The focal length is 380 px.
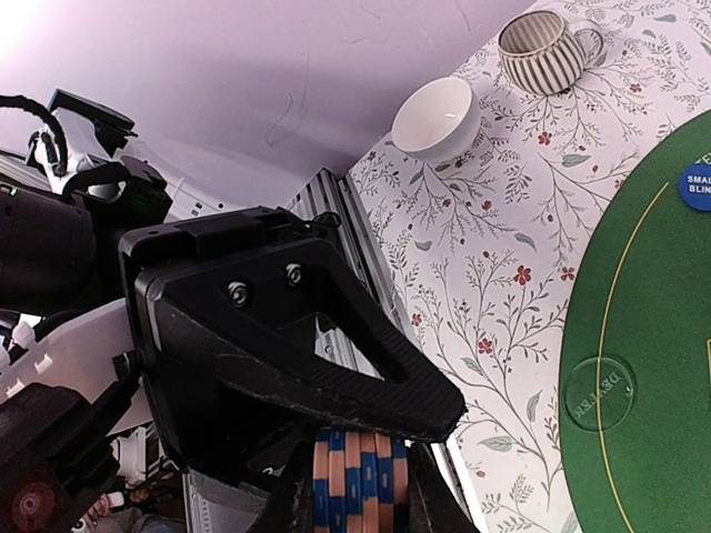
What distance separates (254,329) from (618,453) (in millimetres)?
289

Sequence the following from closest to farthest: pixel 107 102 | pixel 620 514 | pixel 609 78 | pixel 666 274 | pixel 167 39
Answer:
pixel 620 514 → pixel 666 274 → pixel 609 78 → pixel 167 39 → pixel 107 102

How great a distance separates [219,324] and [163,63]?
576 mm

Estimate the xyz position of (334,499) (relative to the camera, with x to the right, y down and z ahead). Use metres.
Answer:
(-0.004, 0.047, 0.066)

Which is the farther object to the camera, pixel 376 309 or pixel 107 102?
pixel 107 102

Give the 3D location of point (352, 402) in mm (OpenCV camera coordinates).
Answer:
(-1, 30, 78)

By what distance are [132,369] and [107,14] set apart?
0.574 meters

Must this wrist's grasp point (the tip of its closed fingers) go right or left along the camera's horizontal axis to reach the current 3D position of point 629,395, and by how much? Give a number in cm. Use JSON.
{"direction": "right", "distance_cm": 20.9}

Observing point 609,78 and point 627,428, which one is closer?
point 627,428

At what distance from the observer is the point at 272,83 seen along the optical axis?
0.552 meters

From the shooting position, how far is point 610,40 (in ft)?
1.115

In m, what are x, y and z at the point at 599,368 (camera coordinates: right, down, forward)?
(0.194, 0.083, 0.254)

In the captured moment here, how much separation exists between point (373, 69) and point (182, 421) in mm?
600

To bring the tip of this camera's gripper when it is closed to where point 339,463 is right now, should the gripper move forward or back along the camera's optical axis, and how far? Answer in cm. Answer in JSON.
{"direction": "back", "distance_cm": 2.1}

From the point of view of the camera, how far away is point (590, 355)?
26.5 centimetres

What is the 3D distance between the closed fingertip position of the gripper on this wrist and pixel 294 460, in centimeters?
2.5

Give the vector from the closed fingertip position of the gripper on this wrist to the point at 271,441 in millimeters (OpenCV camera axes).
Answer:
(-32, 11, 31)

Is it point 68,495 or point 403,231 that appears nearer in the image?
point 68,495

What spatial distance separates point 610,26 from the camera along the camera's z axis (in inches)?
13.54

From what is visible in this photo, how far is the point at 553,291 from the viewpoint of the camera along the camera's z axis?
1.025ft

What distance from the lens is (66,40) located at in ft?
1.287

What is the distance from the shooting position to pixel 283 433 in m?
0.129

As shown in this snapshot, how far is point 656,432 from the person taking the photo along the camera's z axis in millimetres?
202

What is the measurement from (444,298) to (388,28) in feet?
1.412

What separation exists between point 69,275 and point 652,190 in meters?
0.420

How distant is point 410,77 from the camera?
591mm

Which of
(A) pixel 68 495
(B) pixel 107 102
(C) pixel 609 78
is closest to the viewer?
(A) pixel 68 495
